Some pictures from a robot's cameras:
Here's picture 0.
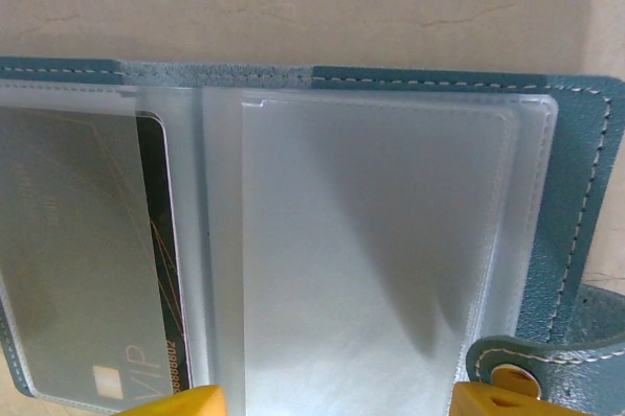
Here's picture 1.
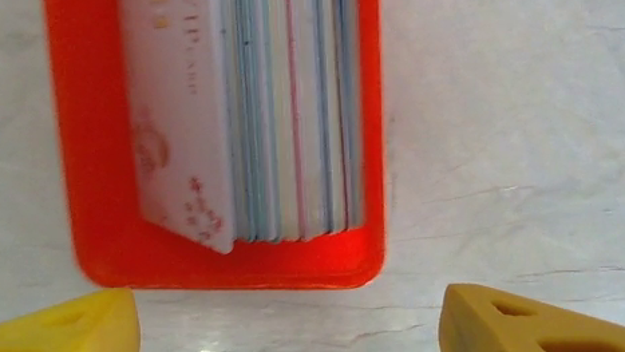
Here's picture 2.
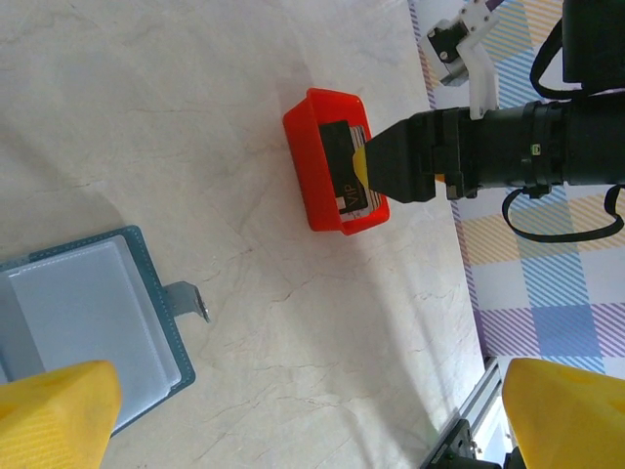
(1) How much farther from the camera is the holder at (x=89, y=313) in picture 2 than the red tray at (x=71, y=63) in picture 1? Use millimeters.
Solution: 40 mm
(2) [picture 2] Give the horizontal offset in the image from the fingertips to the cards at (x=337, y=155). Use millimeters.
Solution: right 28 mm
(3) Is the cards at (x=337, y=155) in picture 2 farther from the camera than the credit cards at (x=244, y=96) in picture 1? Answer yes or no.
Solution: yes
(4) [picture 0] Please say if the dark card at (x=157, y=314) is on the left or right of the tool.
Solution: left
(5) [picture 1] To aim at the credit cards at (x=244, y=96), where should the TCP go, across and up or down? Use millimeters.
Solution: left 12 mm and up 11 mm
